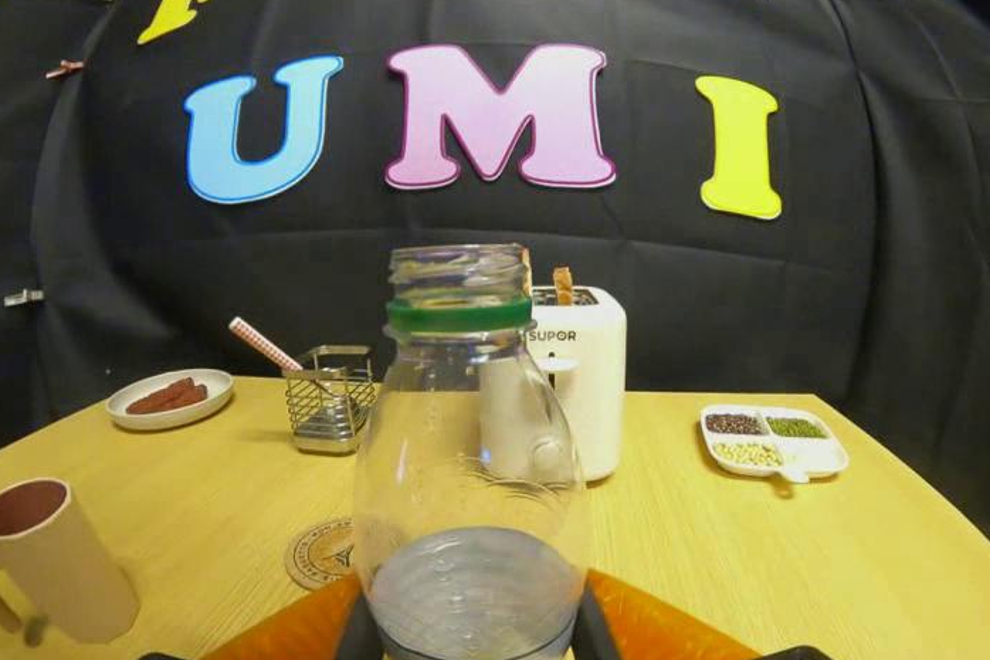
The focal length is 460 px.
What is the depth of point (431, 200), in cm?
64.8
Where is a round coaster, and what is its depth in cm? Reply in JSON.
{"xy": [319, 551], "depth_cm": 28.4}
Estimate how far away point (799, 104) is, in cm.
52.0
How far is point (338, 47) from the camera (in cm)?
56.7
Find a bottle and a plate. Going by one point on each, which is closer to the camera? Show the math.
Bottle: at (471, 530), depth ~ 9.1 cm
Plate: at (219, 381), depth ~ 64.4 cm
Depths: 9.1 < 64.4
Answer: bottle
